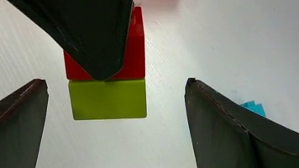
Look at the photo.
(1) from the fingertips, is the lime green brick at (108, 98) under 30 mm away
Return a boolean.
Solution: true
